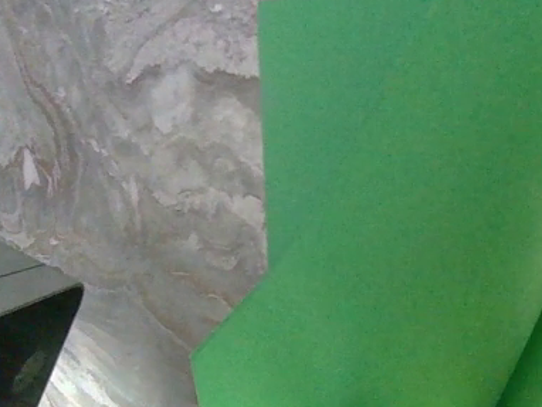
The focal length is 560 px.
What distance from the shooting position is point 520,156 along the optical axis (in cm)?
6.6

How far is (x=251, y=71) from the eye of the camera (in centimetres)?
12.4

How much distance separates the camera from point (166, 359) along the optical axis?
171 millimetres

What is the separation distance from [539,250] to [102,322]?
0.176m

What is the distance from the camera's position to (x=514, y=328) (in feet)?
0.230

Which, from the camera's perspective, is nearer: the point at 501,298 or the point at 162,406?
the point at 501,298

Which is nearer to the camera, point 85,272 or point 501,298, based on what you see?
point 501,298

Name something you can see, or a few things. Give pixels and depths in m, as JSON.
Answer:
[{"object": "grey marbled counter", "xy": [68, 107], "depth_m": 0.213}]

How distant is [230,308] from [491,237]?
82 millimetres

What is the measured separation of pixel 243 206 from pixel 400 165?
0.057m

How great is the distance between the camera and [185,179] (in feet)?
0.497

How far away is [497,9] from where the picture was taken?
6.7 cm

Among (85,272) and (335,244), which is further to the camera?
(85,272)

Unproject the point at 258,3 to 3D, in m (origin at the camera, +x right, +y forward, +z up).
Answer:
(-0.002, 0.116, 0.041)

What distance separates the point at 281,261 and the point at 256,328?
0.017m

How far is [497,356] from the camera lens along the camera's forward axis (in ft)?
0.239

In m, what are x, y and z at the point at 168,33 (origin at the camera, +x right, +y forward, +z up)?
(-0.026, 0.151, 0.044)

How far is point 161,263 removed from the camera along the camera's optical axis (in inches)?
6.57
